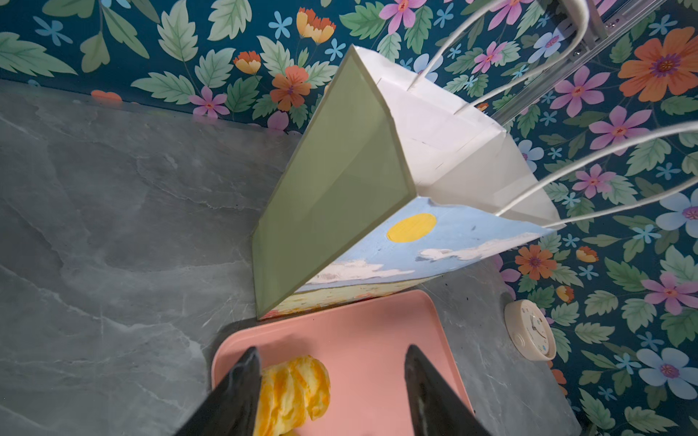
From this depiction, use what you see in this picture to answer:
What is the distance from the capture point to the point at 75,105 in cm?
30.9

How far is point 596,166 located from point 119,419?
2.971 ft

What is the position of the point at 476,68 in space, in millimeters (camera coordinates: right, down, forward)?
(312, -310, 532)

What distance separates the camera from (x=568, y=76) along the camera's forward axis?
0.588m

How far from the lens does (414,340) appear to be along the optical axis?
1.361 feet

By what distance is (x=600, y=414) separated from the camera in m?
0.568

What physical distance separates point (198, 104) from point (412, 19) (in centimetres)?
37.3

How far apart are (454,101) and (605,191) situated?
1.964 feet

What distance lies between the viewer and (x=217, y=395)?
0.069 metres

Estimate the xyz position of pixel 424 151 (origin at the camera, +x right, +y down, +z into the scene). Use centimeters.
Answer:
(10.1, -7.3, 27.6)

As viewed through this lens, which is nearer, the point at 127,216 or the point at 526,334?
the point at 127,216

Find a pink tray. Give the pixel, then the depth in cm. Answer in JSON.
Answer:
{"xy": [362, 331], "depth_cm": 37.1}

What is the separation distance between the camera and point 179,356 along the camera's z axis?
25.5 cm

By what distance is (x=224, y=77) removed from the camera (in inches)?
14.97

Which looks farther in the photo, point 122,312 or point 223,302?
point 223,302

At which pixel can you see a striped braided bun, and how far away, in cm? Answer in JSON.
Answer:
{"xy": [295, 392], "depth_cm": 25.0}

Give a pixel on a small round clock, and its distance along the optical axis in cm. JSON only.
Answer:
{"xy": [531, 330], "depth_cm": 56.7}

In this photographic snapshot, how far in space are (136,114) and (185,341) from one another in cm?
29.9

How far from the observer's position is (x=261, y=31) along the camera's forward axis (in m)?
0.343

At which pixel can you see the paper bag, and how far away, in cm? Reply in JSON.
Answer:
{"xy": [340, 181], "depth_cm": 16.5}

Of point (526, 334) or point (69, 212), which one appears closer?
point (69, 212)
